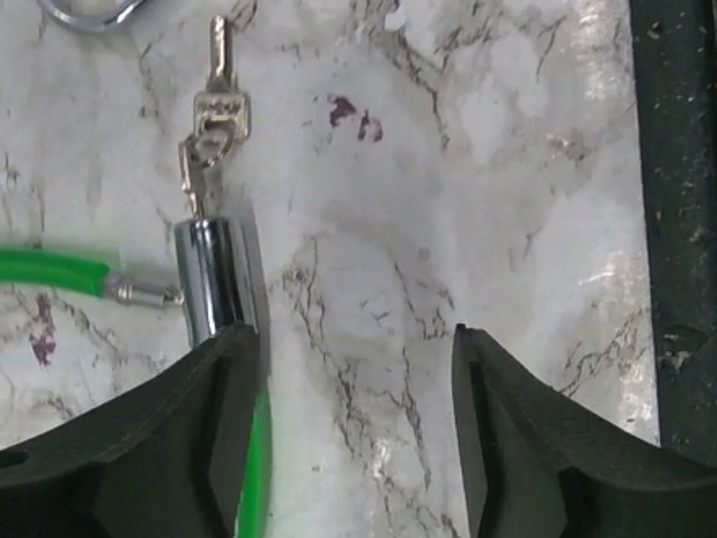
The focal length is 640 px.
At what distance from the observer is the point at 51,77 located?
224mm

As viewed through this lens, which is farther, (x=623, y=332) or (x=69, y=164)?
(x=69, y=164)

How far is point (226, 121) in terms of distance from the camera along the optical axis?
21.3cm

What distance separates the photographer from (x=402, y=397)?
212mm

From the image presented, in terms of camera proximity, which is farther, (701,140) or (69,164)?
(69,164)

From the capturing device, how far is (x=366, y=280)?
0.21 metres

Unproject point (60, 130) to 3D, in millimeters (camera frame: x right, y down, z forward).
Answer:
(-104, -48, 225)

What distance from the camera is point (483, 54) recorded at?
20.1 centimetres

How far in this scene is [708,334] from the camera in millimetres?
198

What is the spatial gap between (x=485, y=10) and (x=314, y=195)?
3.18 inches

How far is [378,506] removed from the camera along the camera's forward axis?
0.709 feet

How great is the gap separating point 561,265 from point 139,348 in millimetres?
147

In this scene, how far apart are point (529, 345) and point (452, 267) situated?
1.39 inches

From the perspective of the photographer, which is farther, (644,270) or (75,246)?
(75,246)

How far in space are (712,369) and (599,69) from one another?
10.3 centimetres

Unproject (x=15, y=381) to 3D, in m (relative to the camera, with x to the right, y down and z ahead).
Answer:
(-0.124, 0.041, 0.234)

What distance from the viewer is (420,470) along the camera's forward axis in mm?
213

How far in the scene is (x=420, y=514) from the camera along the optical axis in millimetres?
214

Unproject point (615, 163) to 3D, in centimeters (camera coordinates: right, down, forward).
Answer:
(8.1, -3.3, 19.7)

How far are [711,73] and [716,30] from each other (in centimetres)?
1.4

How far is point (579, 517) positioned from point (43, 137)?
0.743ft
